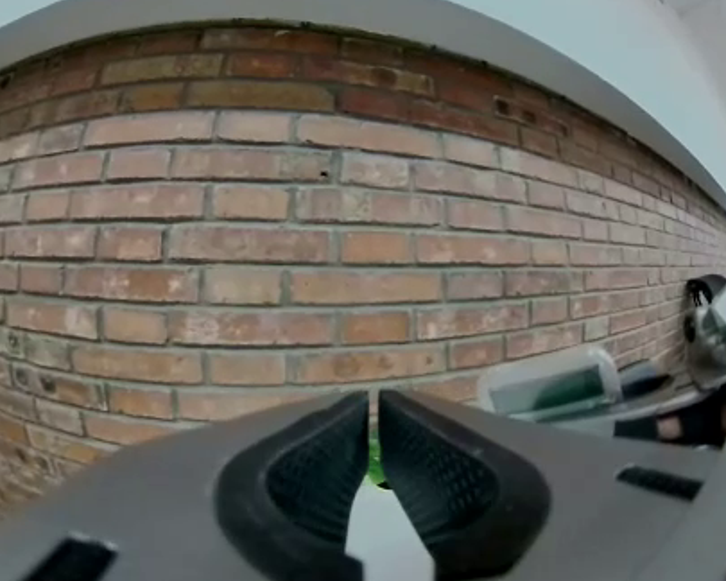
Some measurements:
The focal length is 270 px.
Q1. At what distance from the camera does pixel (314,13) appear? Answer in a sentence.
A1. In this image, the depth of pixel (314,13) is roughly 271 mm.

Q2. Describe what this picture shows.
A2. A gripper with two dark fingers is in front of a brick wall, with a bit of something bright green between the fingertips and a clear container and other items off to the right.

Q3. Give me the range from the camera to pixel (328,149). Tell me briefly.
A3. Looking through the camera, pixel (328,149) is about 360 mm away.

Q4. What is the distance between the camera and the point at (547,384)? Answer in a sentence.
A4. The camera sees the point at (547,384) at a depth of 146 mm.

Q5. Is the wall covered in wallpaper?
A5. No, it's bare brick.

